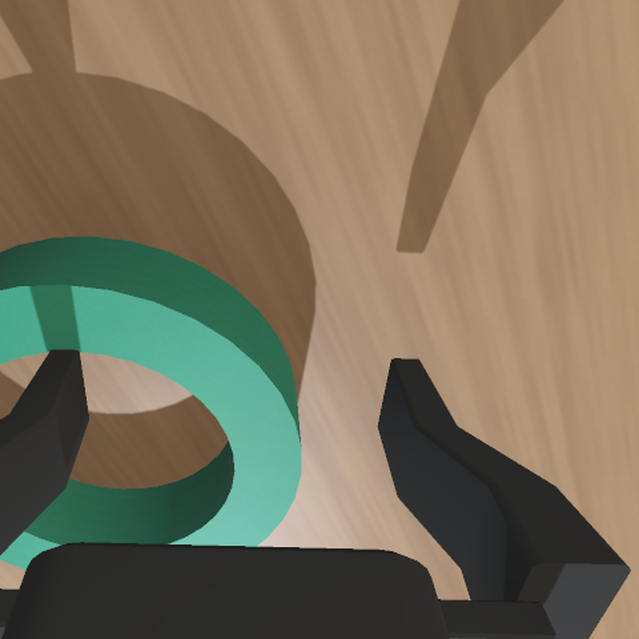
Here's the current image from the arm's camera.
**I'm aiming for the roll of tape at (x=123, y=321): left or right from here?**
Left

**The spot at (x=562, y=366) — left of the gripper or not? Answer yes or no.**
No

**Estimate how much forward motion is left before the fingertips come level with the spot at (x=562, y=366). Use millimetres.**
23 mm

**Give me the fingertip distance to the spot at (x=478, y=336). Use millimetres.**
70 mm

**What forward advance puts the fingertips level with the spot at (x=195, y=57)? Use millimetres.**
23 mm

